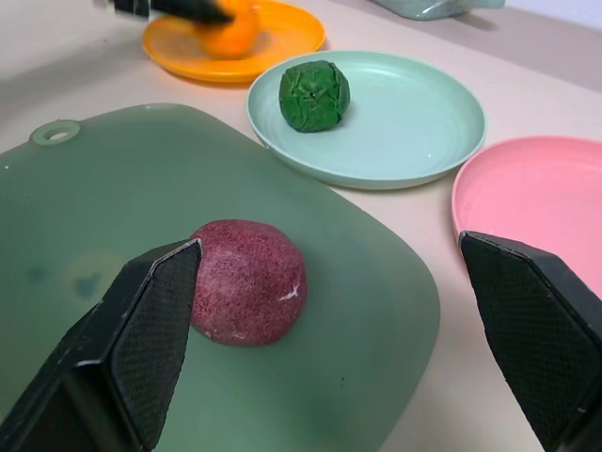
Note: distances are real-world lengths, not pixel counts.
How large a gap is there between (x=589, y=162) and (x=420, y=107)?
5.41 inches

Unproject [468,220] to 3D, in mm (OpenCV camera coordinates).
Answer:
(111, -3, 238)

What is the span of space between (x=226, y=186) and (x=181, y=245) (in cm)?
17.9

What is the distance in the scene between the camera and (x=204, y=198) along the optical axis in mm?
253

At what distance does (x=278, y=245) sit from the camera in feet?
0.550

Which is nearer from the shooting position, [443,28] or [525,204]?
[525,204]

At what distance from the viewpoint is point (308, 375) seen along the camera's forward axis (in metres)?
0.178

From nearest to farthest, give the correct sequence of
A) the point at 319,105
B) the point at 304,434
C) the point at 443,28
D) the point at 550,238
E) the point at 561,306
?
the point at 561,306 → the point at 304,434 → the point at 550,238 → the point at 319,105 → the point at 443,28

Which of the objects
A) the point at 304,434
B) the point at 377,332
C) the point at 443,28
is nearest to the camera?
the point at 304,434

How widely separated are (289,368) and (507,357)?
0.388 ft

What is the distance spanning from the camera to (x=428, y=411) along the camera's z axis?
0.170 metres

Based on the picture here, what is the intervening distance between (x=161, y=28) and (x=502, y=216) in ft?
1.306

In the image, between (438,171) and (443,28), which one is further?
(443,28)

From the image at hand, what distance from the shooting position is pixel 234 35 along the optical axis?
0.367m

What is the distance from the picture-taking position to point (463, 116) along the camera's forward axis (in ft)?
1.037

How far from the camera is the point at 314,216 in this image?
0.803 feet

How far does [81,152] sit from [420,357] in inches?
10.92

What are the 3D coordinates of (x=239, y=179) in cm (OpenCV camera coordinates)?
(-4.1, -3.3, 26.7)

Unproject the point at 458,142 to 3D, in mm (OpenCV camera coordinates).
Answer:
(129, -66, 293)

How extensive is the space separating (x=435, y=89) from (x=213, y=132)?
21.0 cm

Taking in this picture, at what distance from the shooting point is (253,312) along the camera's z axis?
0.156m

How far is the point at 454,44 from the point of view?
452 mm

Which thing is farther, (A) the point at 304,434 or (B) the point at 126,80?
(B) the point at 126,80
